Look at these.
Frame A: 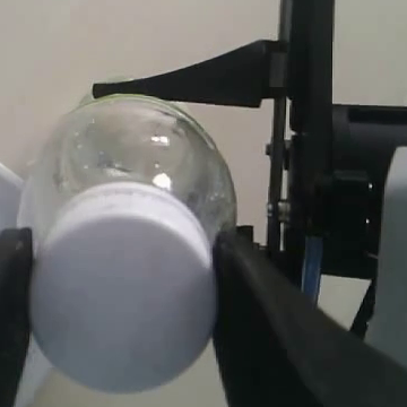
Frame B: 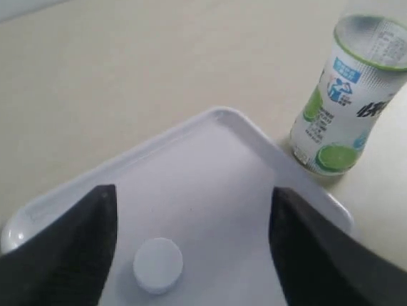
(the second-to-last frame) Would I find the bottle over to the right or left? left
